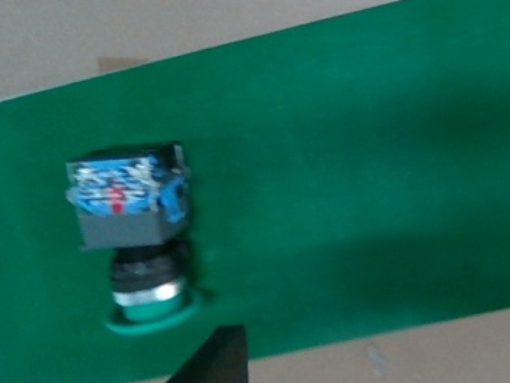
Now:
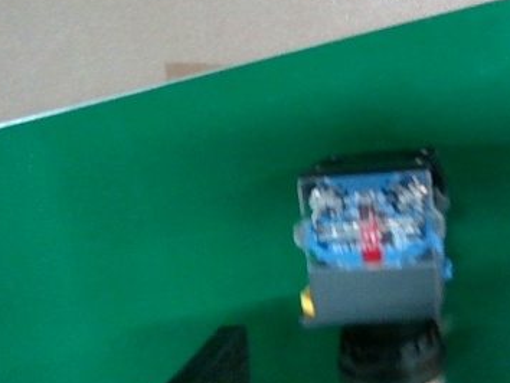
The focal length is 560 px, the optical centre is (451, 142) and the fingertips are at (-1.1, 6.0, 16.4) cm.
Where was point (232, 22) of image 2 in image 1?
[146, 27]
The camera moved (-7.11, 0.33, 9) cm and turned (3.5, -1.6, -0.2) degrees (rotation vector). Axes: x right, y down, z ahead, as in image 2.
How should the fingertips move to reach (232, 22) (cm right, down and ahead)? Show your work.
Match in image 1: (146, 27)
Lens distortion: small
With the camera's turn undone = (146, 27) rotated by (-3.5, 1.6, 0.2) degrees = (169, 63)
Parallax in x = 169 - 232 = -63 px
Pixels from centre = 169 - 451 = -282 px
Depth = (focal length * move right - pixels from centre * move ahead) / parallax = (560 * (-7.11) - (-282) * 9) / (-63) = (-3981.6 - (-2538)) / (-63) = -1443.6 / (-63) = 22.9 cm
Right of the camera = (x - centre x) * depth / focal length = (232 - 451) * 22.9 / 560 = -9.0 cm
Down from the camera = (y - centre y) * depth / focal length = (22 - 142) * 22.9 / 560 = -4.9 cm
From the fingertips = (right, down, depth) - fingertips = (-9.0, -4.9, 22.9) - (-1.1, 6.0, 16.4) = (-7.9, -10.9, 6.5) cm
Would closing now pinch that exact spot? no
